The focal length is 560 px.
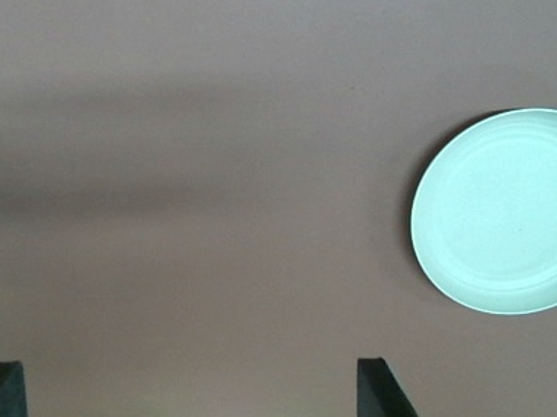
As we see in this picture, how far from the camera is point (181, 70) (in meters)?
0.554

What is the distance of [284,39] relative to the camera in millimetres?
547

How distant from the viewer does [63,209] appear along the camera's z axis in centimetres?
60.1

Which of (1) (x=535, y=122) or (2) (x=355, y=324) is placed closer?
(1) (x=535, y=122)

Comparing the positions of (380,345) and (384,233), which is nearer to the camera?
(384,233)

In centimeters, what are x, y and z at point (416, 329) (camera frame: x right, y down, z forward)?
(15.5, 13.6, 66.6)

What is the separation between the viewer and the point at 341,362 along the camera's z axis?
0.679 metres

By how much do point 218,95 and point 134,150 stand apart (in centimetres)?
10.7

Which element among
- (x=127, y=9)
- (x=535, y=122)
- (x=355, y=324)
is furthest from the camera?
(x=355, y=324)

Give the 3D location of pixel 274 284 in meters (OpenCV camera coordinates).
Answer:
(-0.006, 0.084, 0.641)

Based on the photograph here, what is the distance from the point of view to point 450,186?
1.967 ft

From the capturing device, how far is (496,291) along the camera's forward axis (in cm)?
63.8

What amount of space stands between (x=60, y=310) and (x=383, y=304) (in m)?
0.370

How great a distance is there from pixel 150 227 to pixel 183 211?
4.2 centimetres

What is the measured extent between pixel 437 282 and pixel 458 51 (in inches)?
9.45

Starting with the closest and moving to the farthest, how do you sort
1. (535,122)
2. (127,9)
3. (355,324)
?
(127,9) < (535,122) < (355,324)

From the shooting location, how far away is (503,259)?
0.630 m

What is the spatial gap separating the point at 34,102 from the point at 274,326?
0.362m

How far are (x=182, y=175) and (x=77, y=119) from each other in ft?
0.406

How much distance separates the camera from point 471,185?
600mm

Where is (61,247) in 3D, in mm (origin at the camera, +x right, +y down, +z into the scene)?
(-243, 44, 617)

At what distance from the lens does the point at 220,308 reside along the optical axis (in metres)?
0.650

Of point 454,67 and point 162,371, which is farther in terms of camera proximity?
point 162,371
